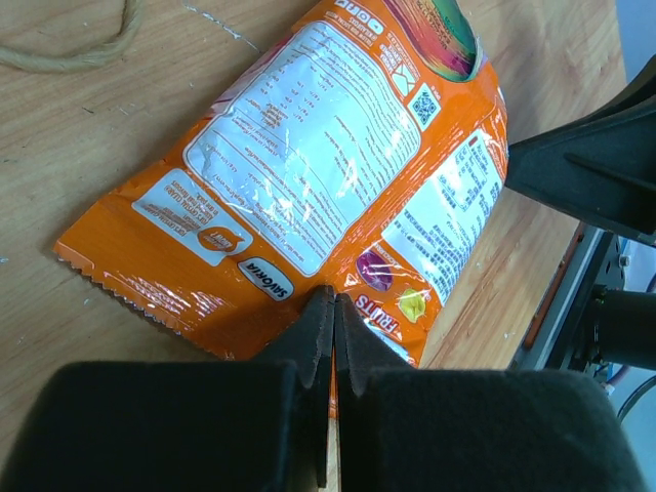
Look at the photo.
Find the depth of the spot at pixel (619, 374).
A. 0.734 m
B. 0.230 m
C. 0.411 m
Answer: C
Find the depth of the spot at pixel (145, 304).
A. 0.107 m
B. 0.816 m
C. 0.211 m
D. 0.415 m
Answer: A
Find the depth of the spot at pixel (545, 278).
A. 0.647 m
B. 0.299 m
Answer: B
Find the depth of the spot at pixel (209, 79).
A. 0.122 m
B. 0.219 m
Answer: A
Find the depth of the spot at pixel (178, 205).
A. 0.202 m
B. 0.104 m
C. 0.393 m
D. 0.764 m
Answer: B
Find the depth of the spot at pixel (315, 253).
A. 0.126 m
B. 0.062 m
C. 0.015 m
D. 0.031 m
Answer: A
